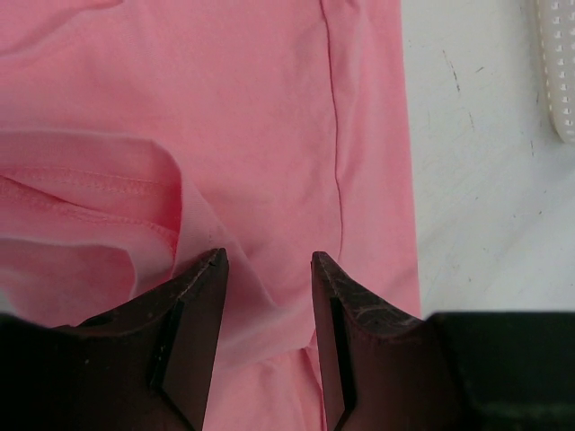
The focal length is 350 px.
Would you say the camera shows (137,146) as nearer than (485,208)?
Yes

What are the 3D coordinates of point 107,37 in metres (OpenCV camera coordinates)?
(-0.065, -0.069, 0.132)

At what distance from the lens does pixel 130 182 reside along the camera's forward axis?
0.14 m

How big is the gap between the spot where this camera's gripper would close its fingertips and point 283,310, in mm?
38

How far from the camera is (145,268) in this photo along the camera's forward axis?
13.7 cm

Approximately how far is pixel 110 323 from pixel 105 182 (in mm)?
74

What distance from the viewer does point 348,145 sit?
20.2cm

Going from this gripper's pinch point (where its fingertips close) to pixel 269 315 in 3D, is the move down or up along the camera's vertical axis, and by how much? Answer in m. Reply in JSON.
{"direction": "down", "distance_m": 0.030}

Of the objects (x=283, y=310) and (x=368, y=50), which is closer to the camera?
(x=283, y=310)

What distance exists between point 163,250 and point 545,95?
36.7 centimetres

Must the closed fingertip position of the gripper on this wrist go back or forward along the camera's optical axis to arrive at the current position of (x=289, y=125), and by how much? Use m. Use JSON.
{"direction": "forward", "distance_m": 0.028}

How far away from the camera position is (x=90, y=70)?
0.13m

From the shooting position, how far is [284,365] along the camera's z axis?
0.641 ft

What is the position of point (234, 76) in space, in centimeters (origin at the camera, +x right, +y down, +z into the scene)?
(-2.1, -6.4, 15.9)

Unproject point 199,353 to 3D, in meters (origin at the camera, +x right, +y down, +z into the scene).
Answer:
(-0.025, 0.041, 0.108)

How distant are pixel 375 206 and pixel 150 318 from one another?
0.557 ft

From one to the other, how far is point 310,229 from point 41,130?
0.423ft

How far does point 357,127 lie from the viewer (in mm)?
204

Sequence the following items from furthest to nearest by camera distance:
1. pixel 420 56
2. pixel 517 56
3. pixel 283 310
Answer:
pixel 517 56 → pixel 420 56 → pixel 283 310

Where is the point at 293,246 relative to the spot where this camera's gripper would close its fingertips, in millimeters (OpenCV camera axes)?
(12, -2, 39)

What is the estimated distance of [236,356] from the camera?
0.17 m

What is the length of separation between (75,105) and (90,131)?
1.3 cm

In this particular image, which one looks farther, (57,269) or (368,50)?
(368,50)

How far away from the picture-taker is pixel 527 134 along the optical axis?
31.4 cm

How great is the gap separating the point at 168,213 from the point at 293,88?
88 millimetres

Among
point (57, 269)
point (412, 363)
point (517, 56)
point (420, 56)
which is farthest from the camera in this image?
point (517, 56)

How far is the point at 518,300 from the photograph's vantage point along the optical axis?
0.34 meters
